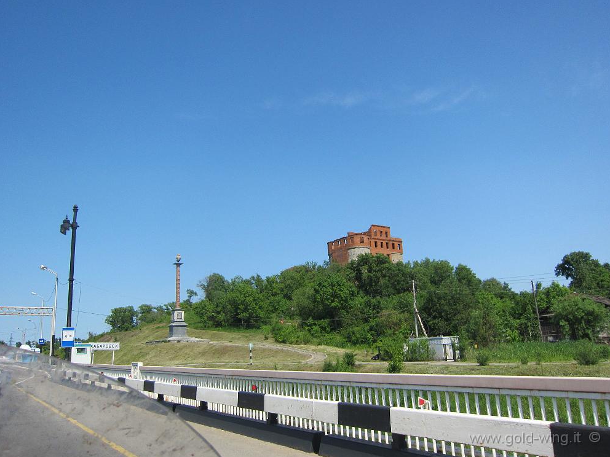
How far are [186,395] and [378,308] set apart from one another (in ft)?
232

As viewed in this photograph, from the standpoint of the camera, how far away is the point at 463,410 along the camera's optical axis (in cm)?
625

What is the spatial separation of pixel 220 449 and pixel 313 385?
6.13 ft

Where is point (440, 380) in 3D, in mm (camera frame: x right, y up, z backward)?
(1642, -1846, -5860)

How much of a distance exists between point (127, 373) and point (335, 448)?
1122cm

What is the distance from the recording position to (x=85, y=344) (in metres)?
24.7

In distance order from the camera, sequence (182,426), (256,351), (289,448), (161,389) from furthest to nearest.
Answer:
1. (256,351)
2. (161,389)
3. (289,448)
4. (182,426)

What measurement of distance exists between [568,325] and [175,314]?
5190cm

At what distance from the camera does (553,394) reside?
15.8 feet

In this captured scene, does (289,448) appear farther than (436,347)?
No

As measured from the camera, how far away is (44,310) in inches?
1989

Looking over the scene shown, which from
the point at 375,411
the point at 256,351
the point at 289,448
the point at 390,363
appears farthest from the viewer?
the point at 256,351

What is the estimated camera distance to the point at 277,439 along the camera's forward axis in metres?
7.24

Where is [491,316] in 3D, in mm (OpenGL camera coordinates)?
(19696, -9269, -51064)

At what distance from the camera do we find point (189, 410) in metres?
9.63

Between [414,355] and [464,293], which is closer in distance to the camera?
[414,355]

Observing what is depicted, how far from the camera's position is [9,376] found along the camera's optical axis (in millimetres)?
3102

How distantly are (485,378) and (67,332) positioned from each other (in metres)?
21.7

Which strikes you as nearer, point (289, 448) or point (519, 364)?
point (289, 448)

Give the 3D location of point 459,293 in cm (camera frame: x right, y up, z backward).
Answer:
(2279, -972, -7159)

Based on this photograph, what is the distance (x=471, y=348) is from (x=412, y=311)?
24.2 m

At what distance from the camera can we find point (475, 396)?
18.2ft

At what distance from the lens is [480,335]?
49566 millimetres
